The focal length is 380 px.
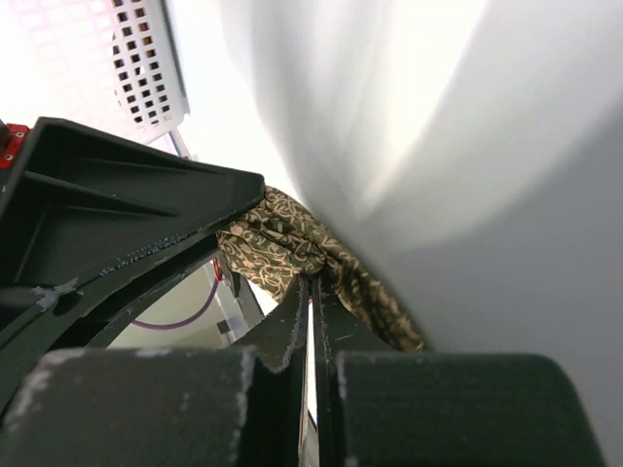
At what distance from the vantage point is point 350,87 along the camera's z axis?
109 mm

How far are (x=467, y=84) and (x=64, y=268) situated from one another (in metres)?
0.13

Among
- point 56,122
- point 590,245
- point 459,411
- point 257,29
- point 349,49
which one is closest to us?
point 459,411

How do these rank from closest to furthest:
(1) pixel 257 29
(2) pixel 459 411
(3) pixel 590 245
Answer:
(2) pixel 459 411 → (3) pixel 590 245 → (1) pixel 257 29

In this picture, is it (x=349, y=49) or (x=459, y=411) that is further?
(x=349, y=49)

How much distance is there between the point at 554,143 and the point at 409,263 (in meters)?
0.06

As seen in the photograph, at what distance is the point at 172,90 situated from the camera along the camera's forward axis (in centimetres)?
34.6

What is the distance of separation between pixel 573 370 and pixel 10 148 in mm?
174

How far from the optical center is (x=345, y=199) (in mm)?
137

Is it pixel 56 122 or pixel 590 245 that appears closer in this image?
pixel 590 245

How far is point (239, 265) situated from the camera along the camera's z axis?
6.14 inches

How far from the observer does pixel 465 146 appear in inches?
3.07

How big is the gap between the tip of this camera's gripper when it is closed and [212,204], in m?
0.05

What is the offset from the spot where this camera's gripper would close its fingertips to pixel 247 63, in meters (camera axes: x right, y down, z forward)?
(-0.032, -0.101, 0.035)

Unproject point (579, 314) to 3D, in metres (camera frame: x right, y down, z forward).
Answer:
(0.047, 0.014, 0.067)

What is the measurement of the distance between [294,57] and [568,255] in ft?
0.36

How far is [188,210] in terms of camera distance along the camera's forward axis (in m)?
0.15

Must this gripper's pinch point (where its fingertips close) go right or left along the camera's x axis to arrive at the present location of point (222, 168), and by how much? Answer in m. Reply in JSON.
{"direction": "left", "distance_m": 0.037}

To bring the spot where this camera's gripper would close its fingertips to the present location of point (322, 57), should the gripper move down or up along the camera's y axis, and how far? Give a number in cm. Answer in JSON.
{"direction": "up", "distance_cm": 7.3}

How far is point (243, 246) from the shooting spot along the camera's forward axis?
15.0 centimetres

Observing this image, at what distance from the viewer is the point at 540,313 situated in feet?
0.24

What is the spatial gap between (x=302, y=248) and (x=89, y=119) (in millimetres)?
273

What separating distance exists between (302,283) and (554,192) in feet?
0.27

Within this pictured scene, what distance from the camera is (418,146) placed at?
91 mm

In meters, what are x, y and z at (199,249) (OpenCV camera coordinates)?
(-0.050, 0.006, 0.162)

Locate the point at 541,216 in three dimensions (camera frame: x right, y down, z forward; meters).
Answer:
(0.040, -0.003, 0.067)

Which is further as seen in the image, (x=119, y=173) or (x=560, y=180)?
(x=119, y=173)
